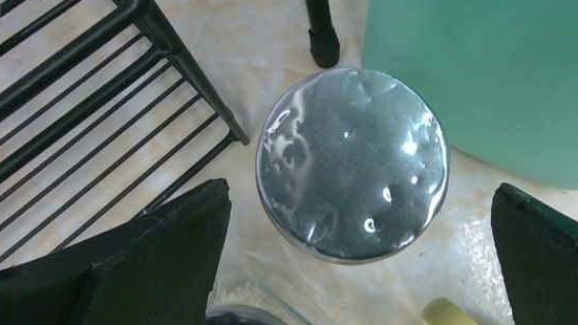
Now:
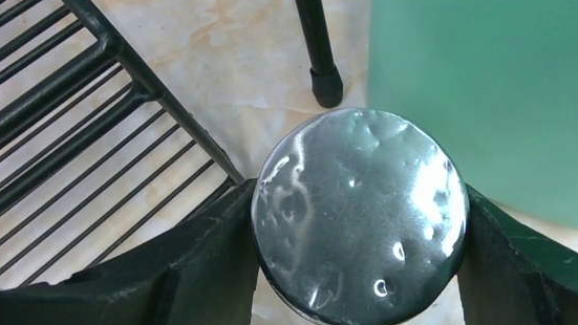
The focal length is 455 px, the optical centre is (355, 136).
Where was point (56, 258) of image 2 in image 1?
[66, 206]
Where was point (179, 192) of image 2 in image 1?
[182, 146]
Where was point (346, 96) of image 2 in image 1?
[342, 57]
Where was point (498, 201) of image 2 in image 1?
[484, 160]
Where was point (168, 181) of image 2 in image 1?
[171, 135]
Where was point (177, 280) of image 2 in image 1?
on the gripper
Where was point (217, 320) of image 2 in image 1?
on the gripper
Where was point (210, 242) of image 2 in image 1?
on the gripper
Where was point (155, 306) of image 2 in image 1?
on the gripper
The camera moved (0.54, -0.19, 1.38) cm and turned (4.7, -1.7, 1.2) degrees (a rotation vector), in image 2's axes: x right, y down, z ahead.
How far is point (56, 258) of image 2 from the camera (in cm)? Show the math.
In image 1: (66, 206)
Lens distortion: small
Corrected for the turn = (66, 206) rotated by (-4.7, 1.7, -1.2) degrees = (82, 249)
Shift in x = 82 - 56 = 26 px
Pixels from centre = 82 - 355 = -273 px
Depth = (focal length * move right - pixels from centre * move ahead) / shift = (455 * 0.54 - (-273) * 1.38) / 26 = (245.7 - (-376.74)) / 26 = 622.44 / 26 = 23.9 cm
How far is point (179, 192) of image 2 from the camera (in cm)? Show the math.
In image 1: (182, 146)
Lens distortion: small
Corrected for the turn = (182, 146) rotated by (-4.7, 1.7, -1.2) degrees = (197, 187)
Shift in x = 197 - 179 = 18 px
Pixels from centre = 197 - 355 = -158 px
Depth = (focal length * move right - pixels from centre * move ahead) / shift = (455 * 0.54 - (-158) * 1.38) / 18 = (245.7 - (-218.04)) / 18 = 463.74 / 18 = 25.8 cm
